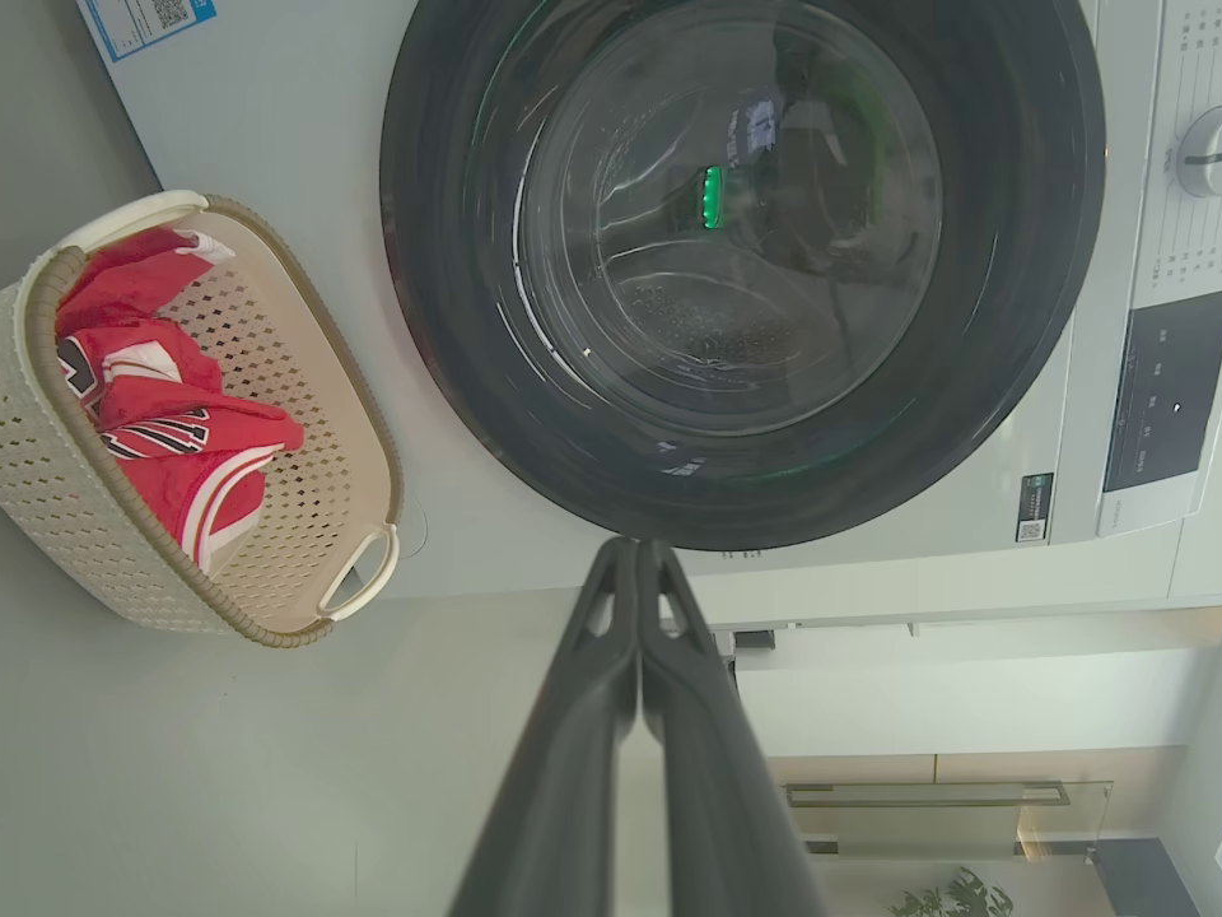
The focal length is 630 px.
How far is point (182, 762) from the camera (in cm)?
45.8
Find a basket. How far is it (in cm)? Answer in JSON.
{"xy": [248, 310], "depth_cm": 47.1}
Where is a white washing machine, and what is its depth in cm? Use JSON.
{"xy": [780, 265], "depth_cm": 50.7}
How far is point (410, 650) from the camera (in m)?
0.754
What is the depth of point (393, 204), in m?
0.454
